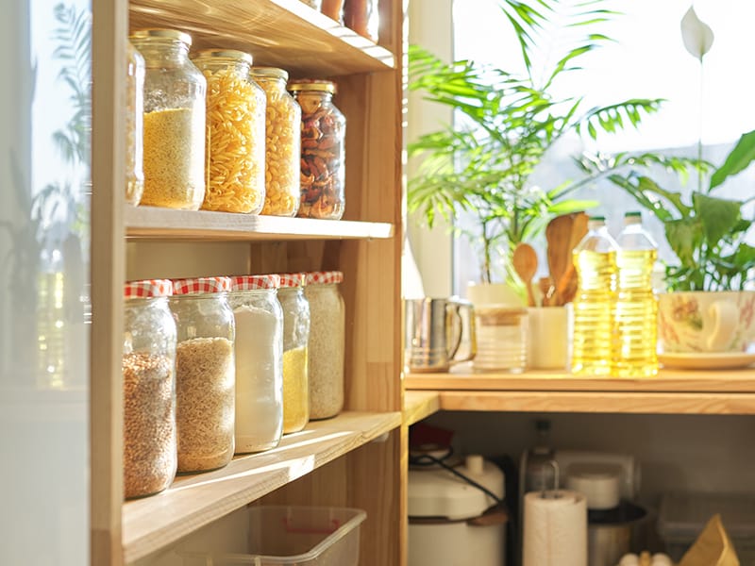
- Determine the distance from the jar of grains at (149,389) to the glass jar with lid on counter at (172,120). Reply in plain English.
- distance from the jar of grains at (149,389) to the glass jar with lid on counter at (172,120) is roughly 0.30 meters
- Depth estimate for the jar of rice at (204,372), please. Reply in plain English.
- The estimated depth of the jar of rice at (204,372) from the camera is 1.71 meters.
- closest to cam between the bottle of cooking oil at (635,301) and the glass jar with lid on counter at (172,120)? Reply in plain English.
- Looking at the bottle of cooking oil at (635,301) and the glass jar with lid on counter at (172,120), what sits nearer the lens is the glass jar with lid on counter.
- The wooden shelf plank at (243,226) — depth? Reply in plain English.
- The range from the camera to the wooden shelf plank at (243,226) is 1.70 meters.
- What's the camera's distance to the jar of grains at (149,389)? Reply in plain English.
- The camera sees the jar of grains at (149,389) at a depth of 1.58 meters.
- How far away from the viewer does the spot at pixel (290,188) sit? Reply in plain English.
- The spot at pixel (290,188) sits 1.90 meters from the camera.
